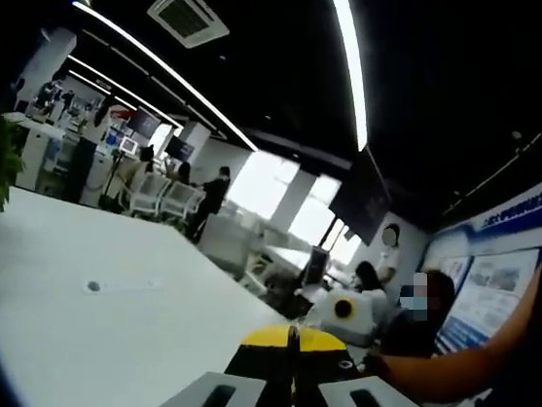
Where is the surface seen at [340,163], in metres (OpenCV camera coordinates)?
(1.426, -0.876, 4.121)

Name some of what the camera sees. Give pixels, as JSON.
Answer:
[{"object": "white table", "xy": [99, 335]}]

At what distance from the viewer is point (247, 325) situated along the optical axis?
617 millimetres

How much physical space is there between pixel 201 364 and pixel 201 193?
3.356 metres

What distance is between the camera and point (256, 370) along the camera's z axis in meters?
0.059

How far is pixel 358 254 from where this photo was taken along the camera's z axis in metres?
3.957

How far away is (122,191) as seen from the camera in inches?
86.30

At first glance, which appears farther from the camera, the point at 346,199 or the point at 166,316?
the point at 346,199

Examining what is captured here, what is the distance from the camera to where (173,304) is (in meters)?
0.526

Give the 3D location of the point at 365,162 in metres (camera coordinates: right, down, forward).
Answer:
(0.429, -0.202, 0.874)

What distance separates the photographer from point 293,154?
5.003 metres

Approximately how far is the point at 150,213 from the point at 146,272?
2.284 meters

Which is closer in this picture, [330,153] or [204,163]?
[330,153]

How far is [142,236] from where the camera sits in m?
0.848

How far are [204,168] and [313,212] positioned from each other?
3569 millimetres

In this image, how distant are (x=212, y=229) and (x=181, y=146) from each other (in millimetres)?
2499

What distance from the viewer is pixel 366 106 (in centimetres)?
179.8

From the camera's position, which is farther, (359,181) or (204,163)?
(204,163)
